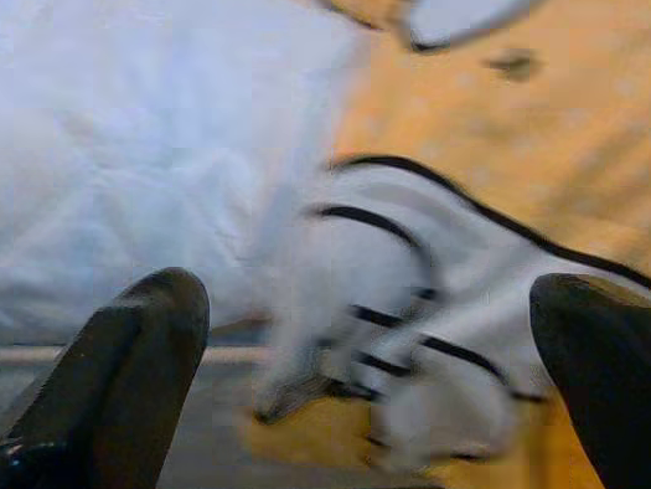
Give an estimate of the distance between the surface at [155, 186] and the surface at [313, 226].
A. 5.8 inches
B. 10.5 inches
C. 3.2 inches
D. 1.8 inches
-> C
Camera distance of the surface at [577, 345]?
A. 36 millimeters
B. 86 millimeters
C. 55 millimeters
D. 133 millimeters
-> B
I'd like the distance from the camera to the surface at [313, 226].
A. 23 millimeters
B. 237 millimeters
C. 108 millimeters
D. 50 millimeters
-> B
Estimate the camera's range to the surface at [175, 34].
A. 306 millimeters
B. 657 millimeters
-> A
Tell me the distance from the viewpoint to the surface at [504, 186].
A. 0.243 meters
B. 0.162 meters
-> A
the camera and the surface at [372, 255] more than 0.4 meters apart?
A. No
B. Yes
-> A
